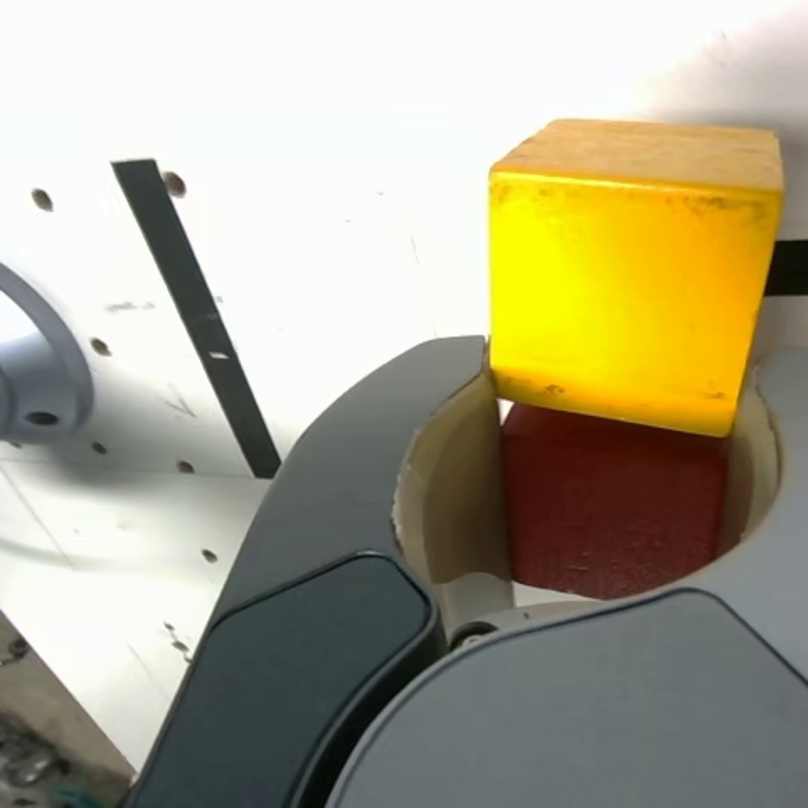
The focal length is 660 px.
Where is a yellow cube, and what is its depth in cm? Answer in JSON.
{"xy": [632, 231], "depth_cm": 9.2}
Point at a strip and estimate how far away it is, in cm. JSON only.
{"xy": [138, 175], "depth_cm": 23.8}
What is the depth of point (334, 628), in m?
0.068
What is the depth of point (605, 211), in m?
0.092
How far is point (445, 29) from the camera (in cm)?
18.6
